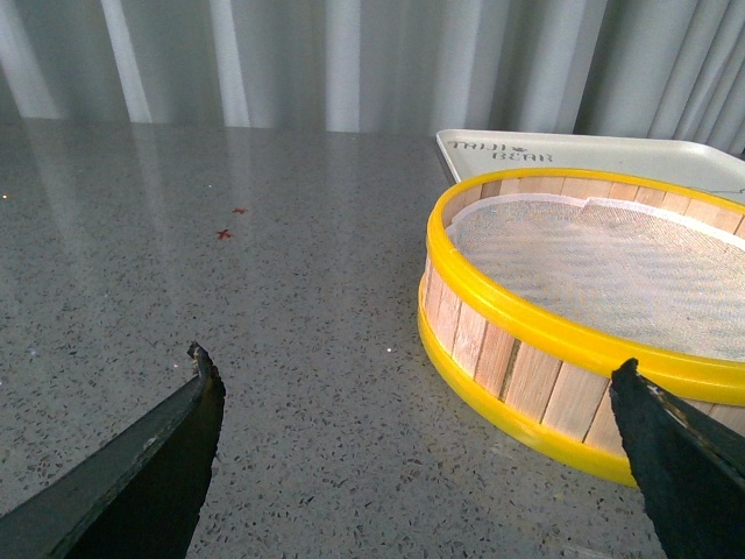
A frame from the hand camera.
Q1. How far away along the pointing direction is the steamer basket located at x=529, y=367 from the gripper fingertips?
A1. Along the tool axis, the steamer basket sits beyond the tool tip by 2.9 inches.

Q2. Does reaching the steamer basket mean moving the hand left or right?
A2. To bring the tool in line with the steamer basket, nudge it right.

